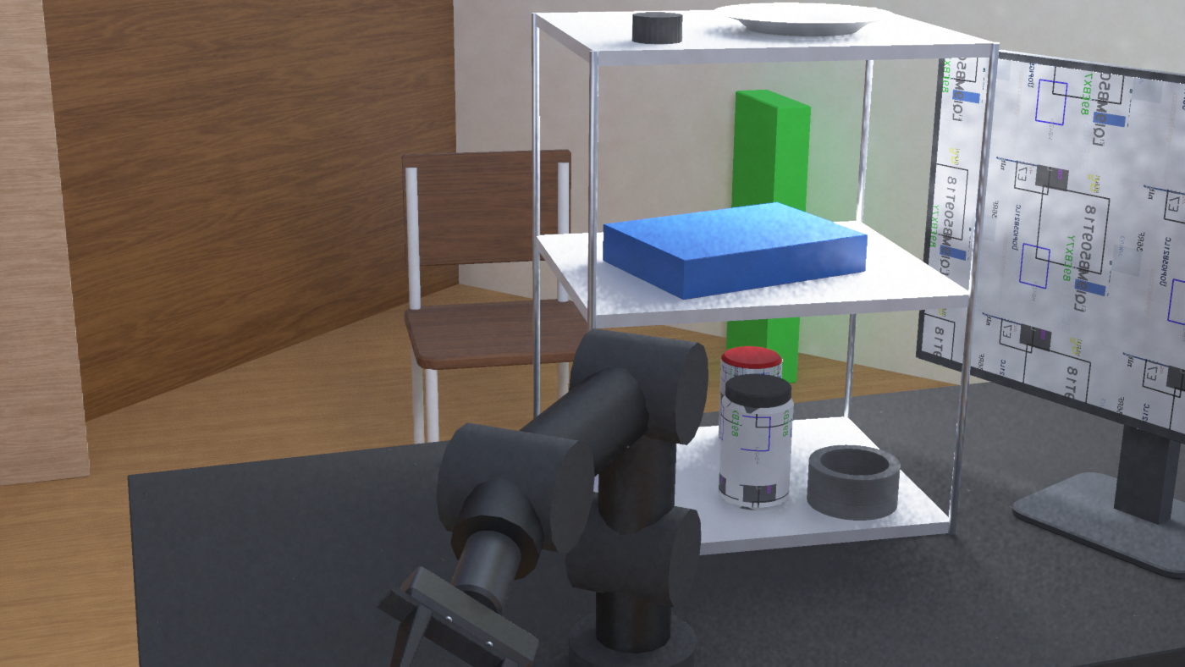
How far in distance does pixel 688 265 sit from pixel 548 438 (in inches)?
16.53

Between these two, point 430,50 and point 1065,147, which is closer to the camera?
point 1065,147

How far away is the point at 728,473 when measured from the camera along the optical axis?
1.683 metres

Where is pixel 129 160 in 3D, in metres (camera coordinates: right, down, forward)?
(-1.305, -0.488, 4.307)

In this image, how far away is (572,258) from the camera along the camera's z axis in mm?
1703

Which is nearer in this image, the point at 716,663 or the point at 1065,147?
the point at 716,663

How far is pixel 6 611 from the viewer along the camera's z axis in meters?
3.287

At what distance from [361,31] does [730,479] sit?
3639 millimetres

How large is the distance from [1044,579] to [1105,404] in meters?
0.231

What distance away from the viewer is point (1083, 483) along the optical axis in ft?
5.814

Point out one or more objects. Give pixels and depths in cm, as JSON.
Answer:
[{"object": "cap", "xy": [657, 28], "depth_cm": 146.6}, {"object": "plate", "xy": [803, 15], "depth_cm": 164.7}]

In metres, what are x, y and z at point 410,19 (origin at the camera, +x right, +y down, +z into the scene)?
(-0.620, -1.070, 5.210)

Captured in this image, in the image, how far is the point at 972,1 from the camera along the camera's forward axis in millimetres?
4367

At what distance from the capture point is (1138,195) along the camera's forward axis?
159.7 cm

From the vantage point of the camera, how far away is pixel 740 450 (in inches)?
65.50

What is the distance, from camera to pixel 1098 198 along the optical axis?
1.635m

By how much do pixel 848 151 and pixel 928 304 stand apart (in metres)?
3.197

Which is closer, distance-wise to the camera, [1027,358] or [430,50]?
[1027,358]
